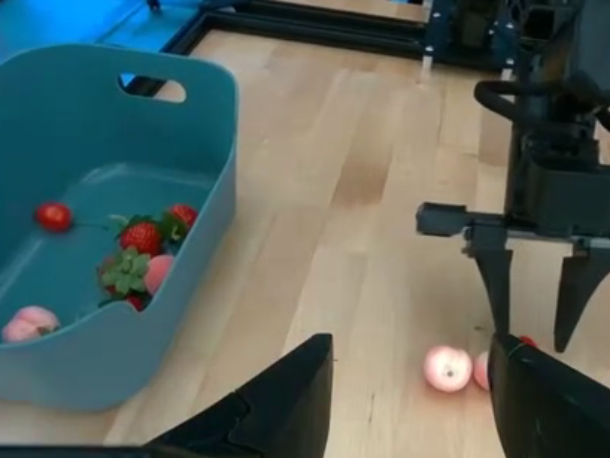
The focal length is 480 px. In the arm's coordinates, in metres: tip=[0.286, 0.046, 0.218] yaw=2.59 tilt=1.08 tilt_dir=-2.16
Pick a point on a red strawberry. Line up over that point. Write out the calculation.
Red strawberry: pixel (142, 237)
Going straight down, the gripper lands: below the picture
Offset right in the picture ≈ -0.181 m
Offset up in the picture ≈ 0.220 m
Picture right, in the arm's axes = (cos(yaw), sin(yaw)) = (cos(2.59), sin(2.59)) = (-0.852, 0.524)
Picture up, in the arm's axes = (-sin(yaw), cos(yaw)) = (-0.524, -0.852)
Move = offset right · picture right + offset up · picture up = -0.181 · (-0.852, 0.524) + 0.220 · (-0.524, -0.852) = (0.039, -0.282) m
Goal = tip + move = (0.286, 0.046) + (0.039, -0.282) = (0.325, -0.236) m
Distance to move = √(0.039² + (-0.282)²) = 0.285 m
Lined up before moving (within 0.02 m)? 0.285 ≥ 0.02, so no
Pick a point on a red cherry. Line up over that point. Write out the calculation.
Red cherry: pixel (55, 218)
Going straight down, the gripper lands: below the picture
Offset right in the picture ≈ -0.265 m
Offset up in the picture ≈ 0.247 m
Picture right, in the arm's axes = (cos(yaw), sin(yaw)) = (cos(2.59), sin(2.59)) = (-0.852, 0.524)
Picture up, in the arm's axes = (-sin(yaw), cos(yaw)) = (-0.524, -0.852)
Move = offset right · picture right + offset up · picture up = -0.265 · (-0.852, 0.524) + 0.247 · (-0.524, -0.852) = (0.096, -0.349) m
Goal = tip + move = (0.286, 0.046) + (0.096, -0.349) = (0.382, -0.303) m
Distance to move = √(0.096² + (-0.349)²) = 0.362 m
Lined up before moving (within 0.02 m)? 0.362 ≥ 0.02, so no
